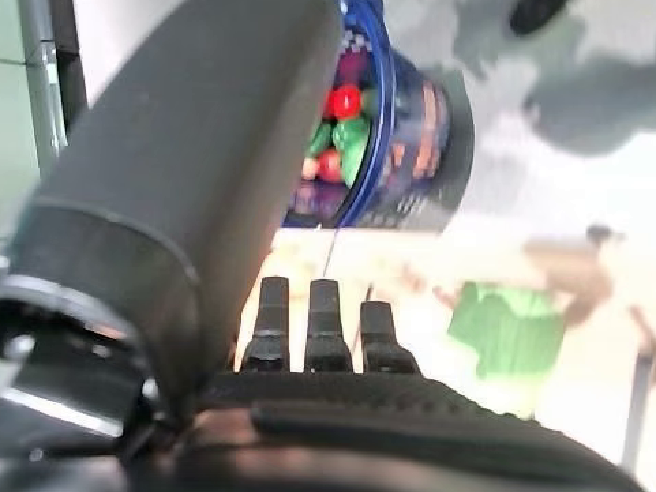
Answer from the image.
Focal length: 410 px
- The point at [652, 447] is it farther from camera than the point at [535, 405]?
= No.
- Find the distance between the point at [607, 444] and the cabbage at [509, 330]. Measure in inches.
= 4
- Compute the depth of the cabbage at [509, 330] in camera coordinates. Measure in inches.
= 15
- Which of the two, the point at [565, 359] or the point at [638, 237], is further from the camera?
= point at [638, 237]
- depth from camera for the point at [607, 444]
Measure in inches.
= 13
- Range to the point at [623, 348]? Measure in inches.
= 13
